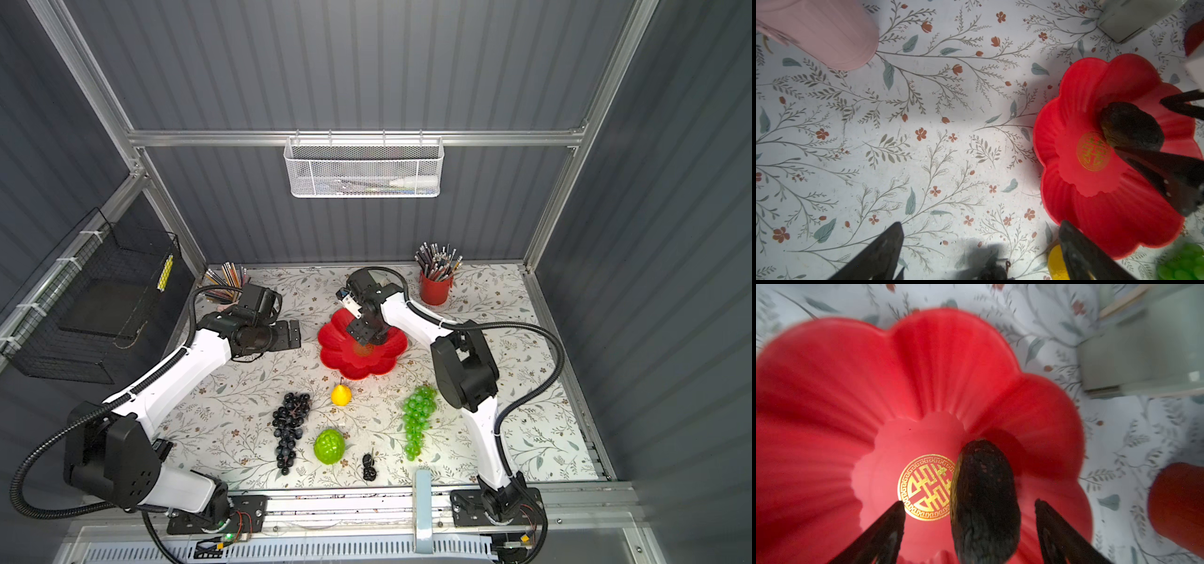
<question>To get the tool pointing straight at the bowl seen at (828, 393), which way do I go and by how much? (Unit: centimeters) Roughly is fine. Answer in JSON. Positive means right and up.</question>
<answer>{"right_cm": -10, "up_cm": 5}</answer>
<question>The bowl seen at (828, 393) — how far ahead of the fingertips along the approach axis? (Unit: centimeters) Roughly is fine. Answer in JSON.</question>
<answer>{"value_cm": 5}</answer>
